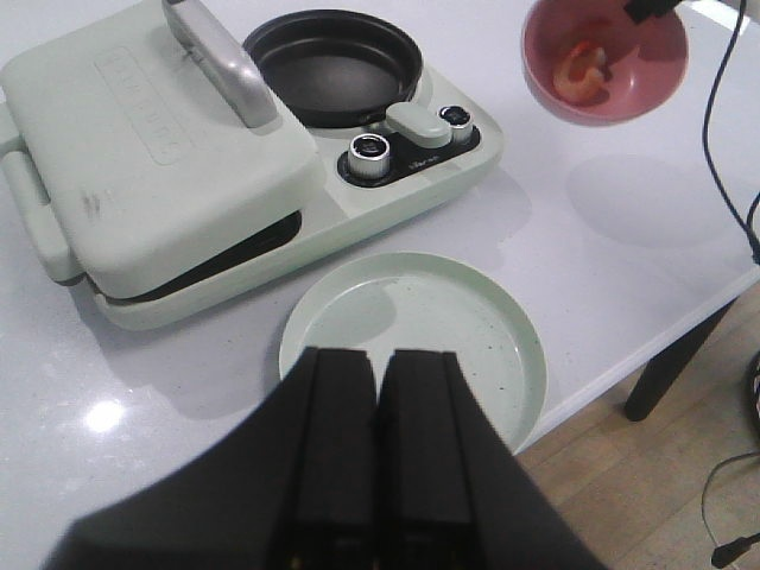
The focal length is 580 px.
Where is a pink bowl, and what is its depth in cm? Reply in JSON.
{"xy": [647, 54], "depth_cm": 47.9}
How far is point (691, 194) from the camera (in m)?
0.552
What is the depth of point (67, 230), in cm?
36.2
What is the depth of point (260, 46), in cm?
54.9
